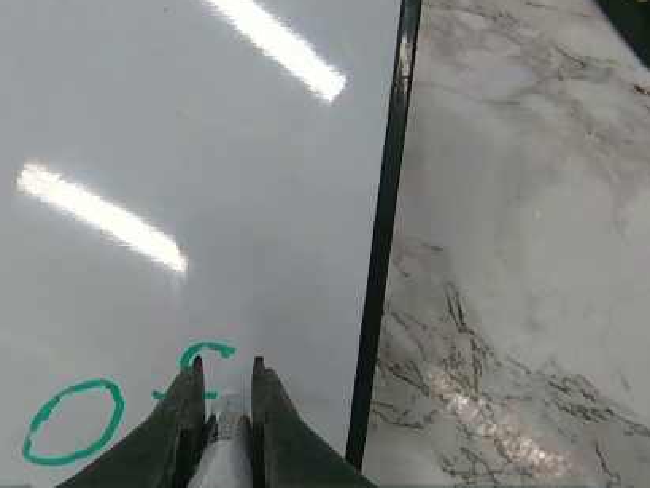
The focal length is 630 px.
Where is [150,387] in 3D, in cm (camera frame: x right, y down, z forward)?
(-5.6, 4.6, 19.4)

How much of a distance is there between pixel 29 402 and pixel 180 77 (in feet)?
0.373

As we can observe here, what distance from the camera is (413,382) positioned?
248mm

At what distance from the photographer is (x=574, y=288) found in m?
0.251

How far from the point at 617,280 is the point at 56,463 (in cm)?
21.6

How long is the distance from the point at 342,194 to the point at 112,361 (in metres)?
0.090

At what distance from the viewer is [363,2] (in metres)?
0.188

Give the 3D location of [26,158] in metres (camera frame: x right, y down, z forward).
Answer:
(-0.090, -0.026, 0.182)

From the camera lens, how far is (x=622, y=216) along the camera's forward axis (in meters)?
0.256

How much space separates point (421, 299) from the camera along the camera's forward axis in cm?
25.6

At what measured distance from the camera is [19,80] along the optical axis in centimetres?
18.0

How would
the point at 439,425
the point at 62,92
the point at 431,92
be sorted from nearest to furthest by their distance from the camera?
the point at 62,92
the point at 439,425
the point at 431,92

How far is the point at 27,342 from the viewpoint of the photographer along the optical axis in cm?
18.8

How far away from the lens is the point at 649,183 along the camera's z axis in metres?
0.258

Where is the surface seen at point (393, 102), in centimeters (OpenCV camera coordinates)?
(2.0, -4.1, 19.2)

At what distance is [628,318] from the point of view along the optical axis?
247 mm

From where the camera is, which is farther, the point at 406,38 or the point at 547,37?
the point at 547,37

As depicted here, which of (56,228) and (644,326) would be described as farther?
(644,326)

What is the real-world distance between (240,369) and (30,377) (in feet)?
0.223

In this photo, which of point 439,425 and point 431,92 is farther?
point 431,92

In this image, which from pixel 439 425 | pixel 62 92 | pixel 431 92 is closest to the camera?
pixel 62 92

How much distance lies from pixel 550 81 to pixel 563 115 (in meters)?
0.015

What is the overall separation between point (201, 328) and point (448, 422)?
10.9 cm
